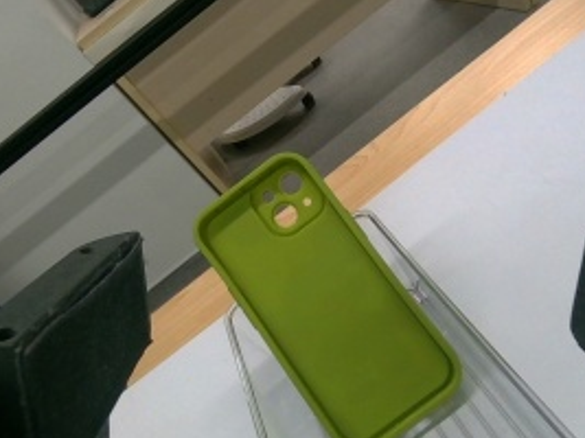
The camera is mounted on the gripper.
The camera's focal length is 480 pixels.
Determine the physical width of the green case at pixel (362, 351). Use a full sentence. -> The green case at pixel (362, 351) measures 7.5 cm across.
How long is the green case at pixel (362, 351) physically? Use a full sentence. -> The longest visible dimension of the green case at pixel (362, 351) is 15.4 cm.
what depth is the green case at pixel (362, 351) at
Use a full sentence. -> The estimated depth of the green case at pixel (362, 351) from the camera is 25.0 cm.
